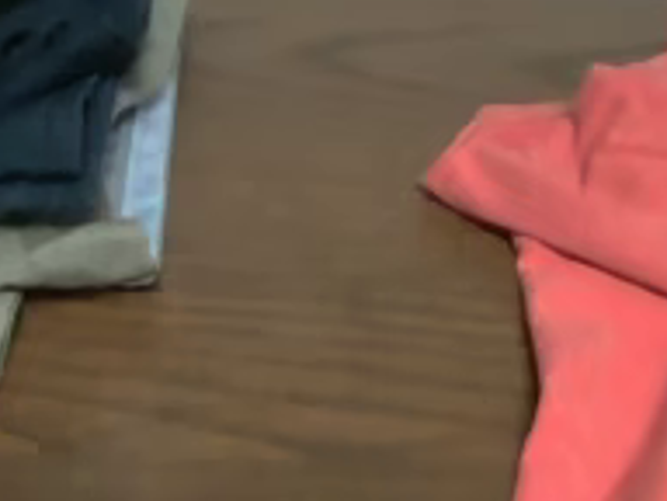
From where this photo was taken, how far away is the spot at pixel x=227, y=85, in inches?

about 19.3 in

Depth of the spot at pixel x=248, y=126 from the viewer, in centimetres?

about 46.6 cm

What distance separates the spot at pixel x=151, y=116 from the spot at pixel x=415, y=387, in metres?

about 0.159 m

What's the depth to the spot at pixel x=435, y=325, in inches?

about 14.9 in

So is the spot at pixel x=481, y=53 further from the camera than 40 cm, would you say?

yes

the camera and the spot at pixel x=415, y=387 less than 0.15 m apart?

no

